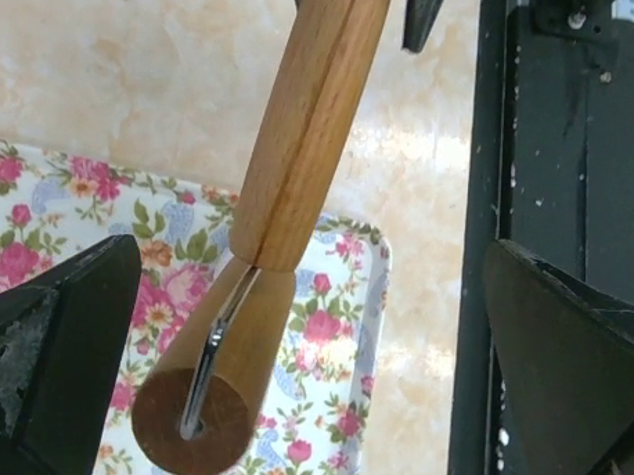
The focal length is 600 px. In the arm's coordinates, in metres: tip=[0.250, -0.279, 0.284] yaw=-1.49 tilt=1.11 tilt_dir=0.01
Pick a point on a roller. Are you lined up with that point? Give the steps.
Roller: pixel (191, 441)
Spot straight below the gripper: (295, 264)
Gap right in the image ≈ -0.027 m
Gap up in the image ≈ -0.043 m
Image right, in the arm's axes = (cos(yaw), sin(yaw)) = (cos(-1.49), sin(-1.49)) = (0.081, -0.997)
Image up, in the arm's axes = (-sin(yaw), cos(yaw)) = (0.997, 0.081)
Move = gap right × image right + gap up × image up = -0.027 × (0.081, -0.997) + (-0.043) × (0.997, 0.081) = (-0.045, 0.023) m
Target = tip + move = (0.250, -0.279) + (-0.045, 0.023) = (0.205, -0.256) m
Length of the move = √((-0.045)² + 0.023²) = 0.051 m
Lined up (within 0.02 m)? 0.051 ≥ 0.02, so no
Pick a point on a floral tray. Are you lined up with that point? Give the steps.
Floral tray: pixel (29, 202)
Spot straight below the gripper: (295, 264)
Gap right in the image ≈ -0.147 m
Gap up in the image ≈ 0.059 m
Image right, in the arm's axes = (cos(yaw), sin(yaw)) = (cos(-1.49), sin(-1.49)) = (0.081, -0.997)
Image up, in the arm's axes = (-sin(yaw), cos(yaw)) = (0.997, 0.081)
Move = gap right × image right + gap up × image up = -0.147 × (0.081, -0.997) + 0.059 × (0.997, 0.081) = (0.047, 0.151) m
Target = tip + move = (0.250, -0.279) + (0.047, 0.151) = (0.297, -0.128) m
Length of the move = √(0.047² + 0.151²) = 0.158 m
Lined up (within 0.02 m)? 0.158 ≥ 0.02, so no
